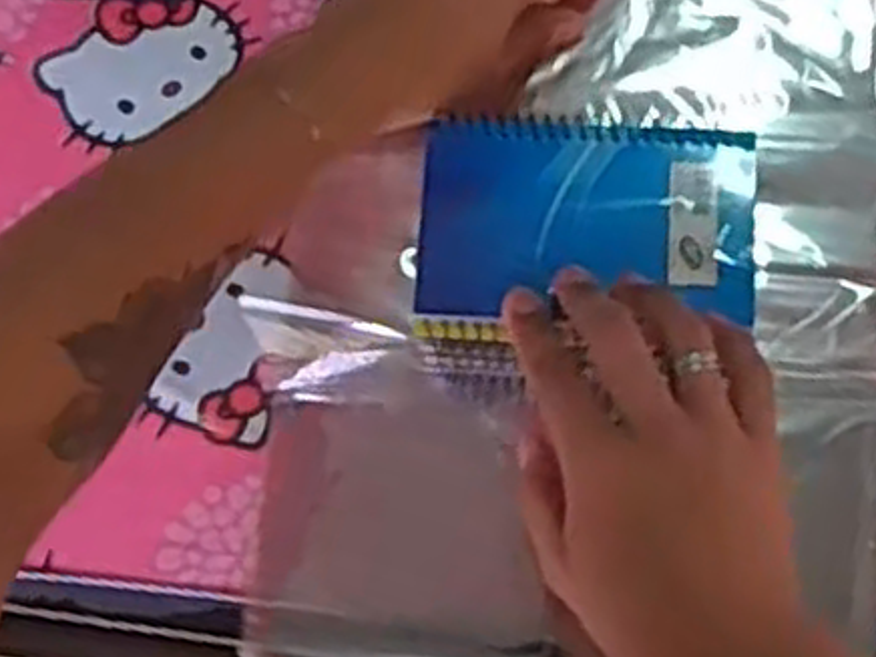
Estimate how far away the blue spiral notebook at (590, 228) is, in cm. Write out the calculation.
Endpoints: (417, 228), (755, 228)
True size ≈ 13.3 cm
Size in the image = 755 − 417 = 338 px
Focal length ≈ 1380 px
Depth = focal length × true size / size in the image = 1380 × 13.3 / 338 = 54.3 cm
